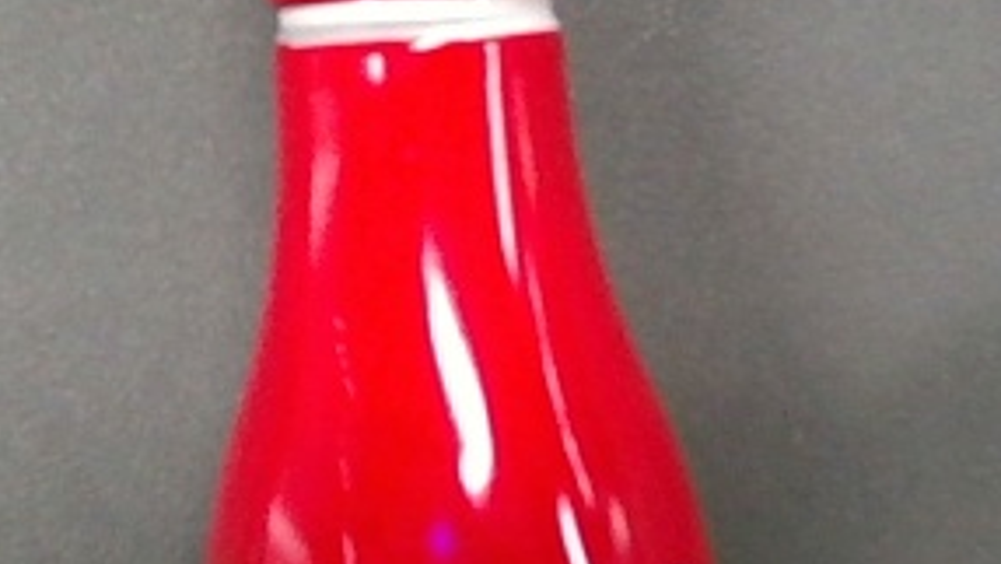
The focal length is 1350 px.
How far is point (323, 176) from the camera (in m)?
0.119
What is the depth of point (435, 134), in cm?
11.7
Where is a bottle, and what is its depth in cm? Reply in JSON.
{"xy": [446, 418], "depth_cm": 11.8}
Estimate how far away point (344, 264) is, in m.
0.119
